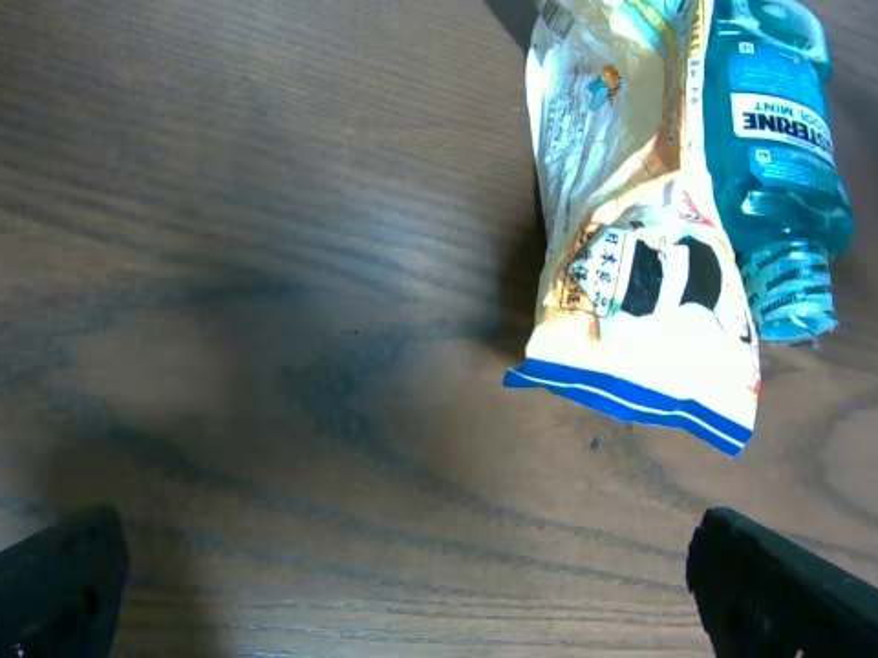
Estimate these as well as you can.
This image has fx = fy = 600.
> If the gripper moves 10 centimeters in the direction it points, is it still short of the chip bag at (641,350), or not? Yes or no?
no
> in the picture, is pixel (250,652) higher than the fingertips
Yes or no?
no
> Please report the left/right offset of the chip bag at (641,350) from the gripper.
right 7.2 centimeters
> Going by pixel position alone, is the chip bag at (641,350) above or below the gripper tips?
above
